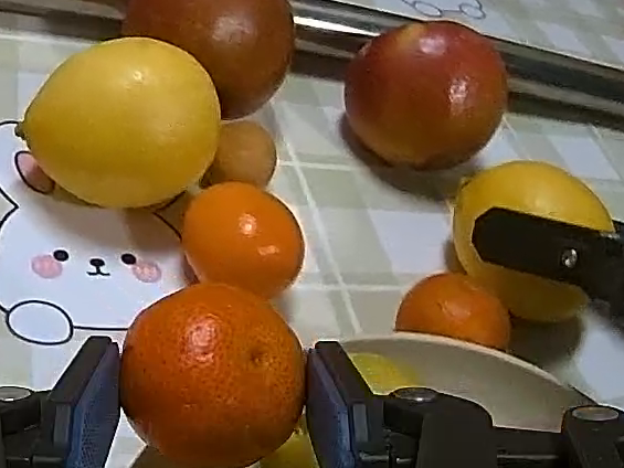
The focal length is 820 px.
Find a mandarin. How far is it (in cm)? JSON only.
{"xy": [243, 241], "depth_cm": 23.2}
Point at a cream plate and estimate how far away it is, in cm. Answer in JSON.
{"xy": [511, 375], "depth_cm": 22.2}
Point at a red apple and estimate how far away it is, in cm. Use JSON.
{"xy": [425, 94], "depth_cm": 29.3}
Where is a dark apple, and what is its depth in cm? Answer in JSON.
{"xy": [210, 31], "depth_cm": 27.4}
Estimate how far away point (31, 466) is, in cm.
9.2
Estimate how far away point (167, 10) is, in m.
0.277
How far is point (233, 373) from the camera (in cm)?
12.7
